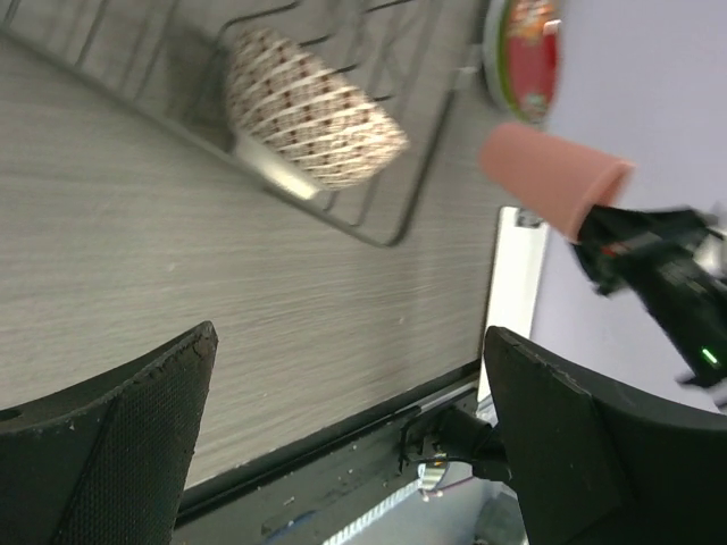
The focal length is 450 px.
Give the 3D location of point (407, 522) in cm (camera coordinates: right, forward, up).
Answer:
(6.0, 61.9, -34.7)

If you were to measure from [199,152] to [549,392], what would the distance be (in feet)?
0.894

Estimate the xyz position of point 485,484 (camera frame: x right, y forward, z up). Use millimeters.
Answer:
(225, 823, -389)

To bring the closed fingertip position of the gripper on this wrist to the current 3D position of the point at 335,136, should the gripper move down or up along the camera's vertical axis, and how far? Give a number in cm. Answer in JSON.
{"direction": "up", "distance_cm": 8.9}

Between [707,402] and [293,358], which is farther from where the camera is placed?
[707,402]

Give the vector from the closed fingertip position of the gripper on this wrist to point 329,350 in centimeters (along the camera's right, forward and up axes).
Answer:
(-3.0, 28.3, -5.5)

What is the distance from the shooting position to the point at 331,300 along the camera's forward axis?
0.420m

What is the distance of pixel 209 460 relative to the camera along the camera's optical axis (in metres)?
0.349

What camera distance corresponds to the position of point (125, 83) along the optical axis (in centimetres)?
25.6

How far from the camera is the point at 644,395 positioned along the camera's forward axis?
8.3cm

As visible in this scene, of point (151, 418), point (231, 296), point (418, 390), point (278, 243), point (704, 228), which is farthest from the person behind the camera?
point (418, 390)

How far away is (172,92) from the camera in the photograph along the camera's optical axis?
0.277 meters

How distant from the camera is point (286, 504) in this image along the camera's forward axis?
0.427 metres

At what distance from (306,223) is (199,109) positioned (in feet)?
0.407

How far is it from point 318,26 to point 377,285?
0.803ft

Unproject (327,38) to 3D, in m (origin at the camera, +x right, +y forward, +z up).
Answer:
(-0.030, 0.359, 0.192)

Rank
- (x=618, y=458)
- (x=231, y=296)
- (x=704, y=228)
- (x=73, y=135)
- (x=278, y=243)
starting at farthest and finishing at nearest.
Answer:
(x=704, y=228)
(x=278, y=243)
(x=231, y=296)
(x=73, y=135)
(x=618, y=458)

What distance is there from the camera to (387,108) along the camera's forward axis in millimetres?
431

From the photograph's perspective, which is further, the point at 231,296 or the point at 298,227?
the point at 298,227

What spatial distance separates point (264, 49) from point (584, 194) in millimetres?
297

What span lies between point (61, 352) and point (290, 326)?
17.2 cm

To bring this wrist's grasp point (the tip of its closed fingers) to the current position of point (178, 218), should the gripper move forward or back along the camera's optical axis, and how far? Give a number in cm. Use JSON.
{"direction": "forward", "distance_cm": 14.5}

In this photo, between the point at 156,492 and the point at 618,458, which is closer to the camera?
the point at 618,458

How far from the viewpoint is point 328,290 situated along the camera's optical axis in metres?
0.415

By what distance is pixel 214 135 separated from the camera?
0.303 m

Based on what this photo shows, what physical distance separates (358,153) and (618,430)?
7.72 inches

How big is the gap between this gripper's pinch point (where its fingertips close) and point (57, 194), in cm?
19.8
